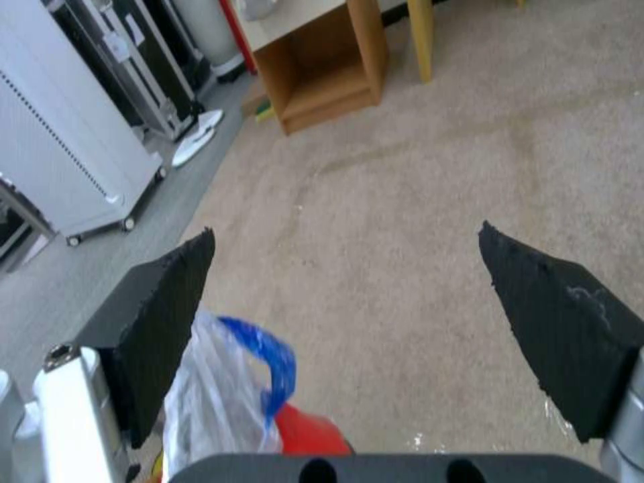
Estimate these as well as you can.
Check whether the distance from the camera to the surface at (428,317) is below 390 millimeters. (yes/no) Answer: No.
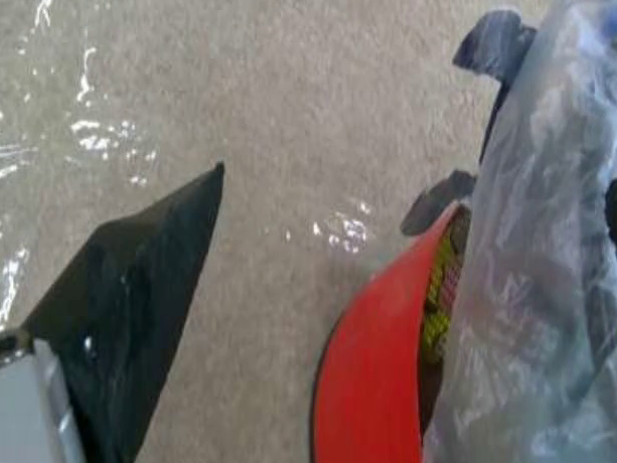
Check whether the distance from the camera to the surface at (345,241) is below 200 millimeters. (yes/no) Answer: No.
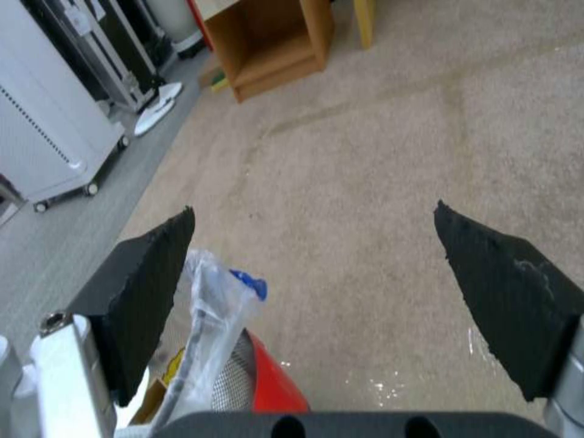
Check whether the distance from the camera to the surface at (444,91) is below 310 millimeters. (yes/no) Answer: No.
